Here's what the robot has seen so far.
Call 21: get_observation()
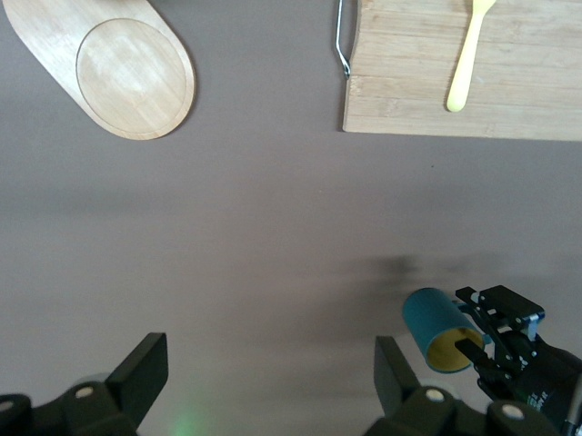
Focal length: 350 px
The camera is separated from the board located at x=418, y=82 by 41.2 cm.
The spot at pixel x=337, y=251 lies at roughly 50.5 cm from the camera.
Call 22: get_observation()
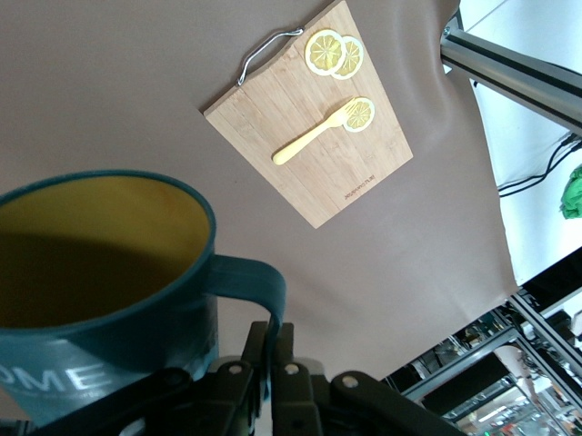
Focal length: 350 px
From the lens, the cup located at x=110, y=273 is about 16.8 cm away.
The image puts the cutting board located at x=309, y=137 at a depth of 56.0 cm.
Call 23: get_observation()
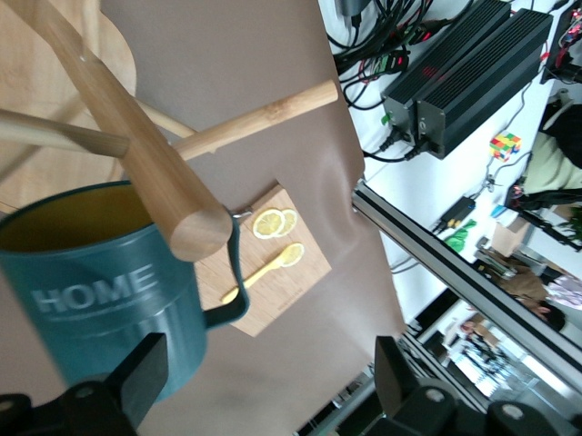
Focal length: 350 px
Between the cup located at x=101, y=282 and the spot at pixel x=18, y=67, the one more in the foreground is the cup located at x=101, y=282.
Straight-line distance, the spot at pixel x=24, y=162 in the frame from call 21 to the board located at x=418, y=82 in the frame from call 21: 48.4 cm.
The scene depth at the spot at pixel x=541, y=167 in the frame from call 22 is 90.7 cm.
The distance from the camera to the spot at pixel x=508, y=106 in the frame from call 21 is 43.2 cm.
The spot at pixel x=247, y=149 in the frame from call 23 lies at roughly 49.5 cm from the camera.
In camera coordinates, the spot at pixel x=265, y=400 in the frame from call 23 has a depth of 113.6 cm.
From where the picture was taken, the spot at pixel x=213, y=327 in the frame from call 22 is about 13.8 cm away.
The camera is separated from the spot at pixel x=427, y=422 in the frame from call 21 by 9.2 cm.
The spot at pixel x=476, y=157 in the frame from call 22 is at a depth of 77.4 cm.
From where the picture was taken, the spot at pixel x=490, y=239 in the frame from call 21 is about 51.9 cm away.
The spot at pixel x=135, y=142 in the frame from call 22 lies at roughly 48.9 cm from the camera.
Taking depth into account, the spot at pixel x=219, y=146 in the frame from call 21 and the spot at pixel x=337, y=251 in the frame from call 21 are 21.8 cm apart.
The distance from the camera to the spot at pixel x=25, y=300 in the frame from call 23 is 14.1 cm.
